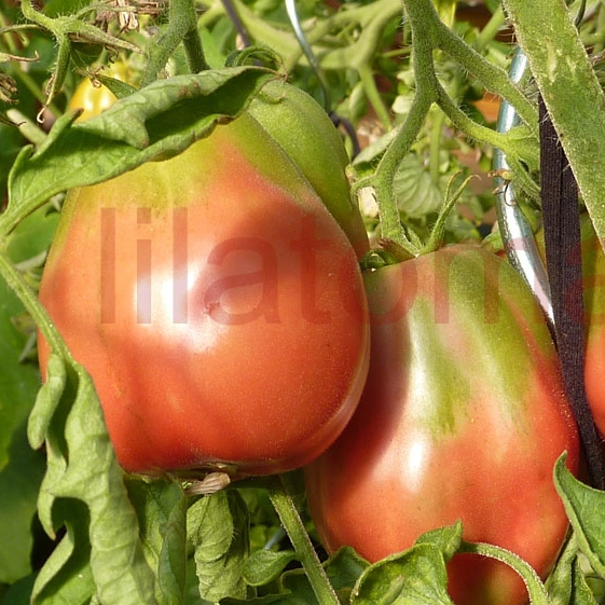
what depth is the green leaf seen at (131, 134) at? 32.8 cm.
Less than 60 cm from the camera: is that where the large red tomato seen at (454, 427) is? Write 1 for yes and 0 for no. 1
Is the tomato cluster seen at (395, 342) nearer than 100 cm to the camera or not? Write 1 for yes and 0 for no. 1
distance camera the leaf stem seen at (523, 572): 41.0 cm.
